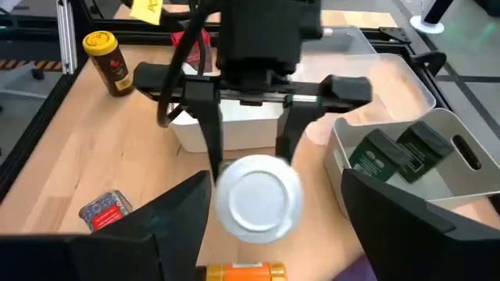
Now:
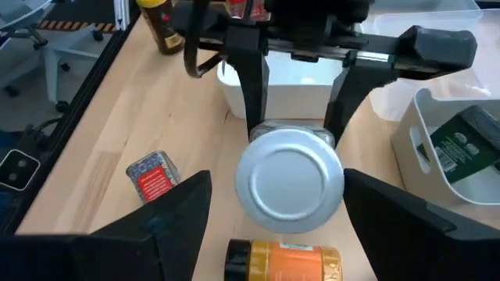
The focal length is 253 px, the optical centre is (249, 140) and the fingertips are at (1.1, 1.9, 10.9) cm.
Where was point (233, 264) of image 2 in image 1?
out of view
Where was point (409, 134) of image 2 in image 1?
[334, 155]
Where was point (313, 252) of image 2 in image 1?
[262, 268]
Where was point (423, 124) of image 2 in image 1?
[341, 146]
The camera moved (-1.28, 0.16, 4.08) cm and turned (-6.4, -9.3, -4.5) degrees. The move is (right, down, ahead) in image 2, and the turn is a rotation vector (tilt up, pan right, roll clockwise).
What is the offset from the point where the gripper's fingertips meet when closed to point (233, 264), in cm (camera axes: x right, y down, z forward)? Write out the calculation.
Same point in image 1: out of view, so can't triangulate
Estimated depth ≈ 24.4 cm
Right of the camera ≈ -1.6 cm
Down from the camera ≈ 12.1 cm
Offset = (right, down, depth) − fingertips = (-1.6, 12.1, 24.4) − (1.1, 1.9, 10.9) = (-2.7, 10.2, 13.5) cm
Between the fingers? no
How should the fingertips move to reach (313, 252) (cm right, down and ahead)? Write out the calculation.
Same point in image 1: (262, 268)
Lens distortion: small, but the shift is too small to rely on once the turn is undone
Estimated depth ≈ 24.6 cm
Right of the camera = (x − centre x) × depth / focal length = (313 − 249) × 24.6 / 253 = 6.2 cm
Down from the camera = (y − centre y) × depth / focal length = (252 − 140) × 24.6 / 253 = 10.9 cm
Offset = (right, down, depth) − fingertips = (6.2, 10.9, 24.6) − (1.1, 1.9, 10.9) = (5.1, 9.0, 13.7) cm
Between the fingers? no
